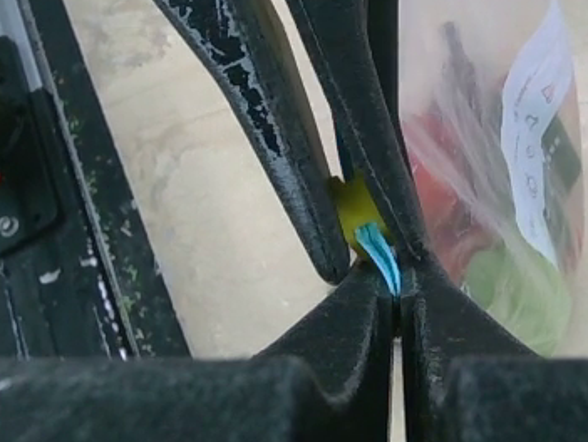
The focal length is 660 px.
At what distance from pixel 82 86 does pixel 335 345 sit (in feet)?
1.643

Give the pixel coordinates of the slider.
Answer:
(354, 210)

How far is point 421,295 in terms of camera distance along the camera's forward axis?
10.1 centimetres

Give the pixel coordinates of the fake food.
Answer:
[523,285]

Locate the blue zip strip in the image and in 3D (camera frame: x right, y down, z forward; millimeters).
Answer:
(382,253), at (16, 6, 118)

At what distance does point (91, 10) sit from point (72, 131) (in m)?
0.118

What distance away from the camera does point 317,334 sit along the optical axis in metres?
0.089

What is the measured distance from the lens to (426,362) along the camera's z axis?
0.076m

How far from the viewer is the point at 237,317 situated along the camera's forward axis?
0.414 m

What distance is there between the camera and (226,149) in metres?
0.465

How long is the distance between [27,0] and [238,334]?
384mm

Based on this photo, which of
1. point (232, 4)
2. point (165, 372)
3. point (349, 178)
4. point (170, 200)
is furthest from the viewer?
point (170, 200)

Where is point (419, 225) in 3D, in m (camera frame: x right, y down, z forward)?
(0.022, 0.001, 0.115)

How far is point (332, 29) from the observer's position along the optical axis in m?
0.097

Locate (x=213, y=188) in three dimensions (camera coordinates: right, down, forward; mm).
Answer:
(-53, -23, 456)

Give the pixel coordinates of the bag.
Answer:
[500,46]

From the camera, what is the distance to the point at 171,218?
460mm

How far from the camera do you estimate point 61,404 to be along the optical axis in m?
0.036

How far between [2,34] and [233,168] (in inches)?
10.60

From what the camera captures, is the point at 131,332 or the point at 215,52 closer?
the point at 215,52

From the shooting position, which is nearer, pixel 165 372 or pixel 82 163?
pixel 165 372
